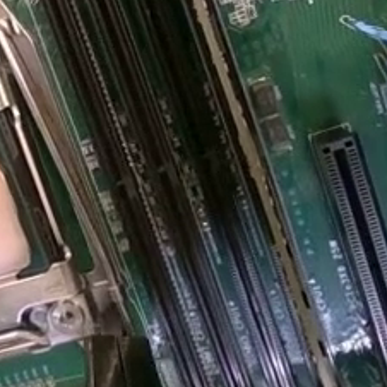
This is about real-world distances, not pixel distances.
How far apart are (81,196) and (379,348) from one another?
80 mm

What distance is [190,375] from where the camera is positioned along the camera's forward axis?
177 mm

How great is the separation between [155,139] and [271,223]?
0.03m

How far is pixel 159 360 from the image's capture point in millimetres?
177

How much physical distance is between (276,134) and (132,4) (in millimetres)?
45

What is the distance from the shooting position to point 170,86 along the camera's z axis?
15.5 centimetres

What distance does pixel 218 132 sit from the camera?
0.16 meters

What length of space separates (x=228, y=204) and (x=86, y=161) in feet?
0.12

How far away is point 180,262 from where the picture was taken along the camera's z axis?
169mm

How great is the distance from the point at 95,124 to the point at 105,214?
0.075 ft

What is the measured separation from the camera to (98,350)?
0.451 feet

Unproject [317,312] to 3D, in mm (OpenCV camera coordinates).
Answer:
(29, 28, 173)

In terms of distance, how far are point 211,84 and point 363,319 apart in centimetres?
6.8

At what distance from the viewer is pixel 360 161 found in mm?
156

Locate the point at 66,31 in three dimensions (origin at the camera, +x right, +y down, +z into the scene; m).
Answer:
(-0.029, -0.037, 0.152)

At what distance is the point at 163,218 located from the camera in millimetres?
165

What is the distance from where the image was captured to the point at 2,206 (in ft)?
0.52

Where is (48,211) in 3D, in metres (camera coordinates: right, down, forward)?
(-0.035, 0.004, 0.161)
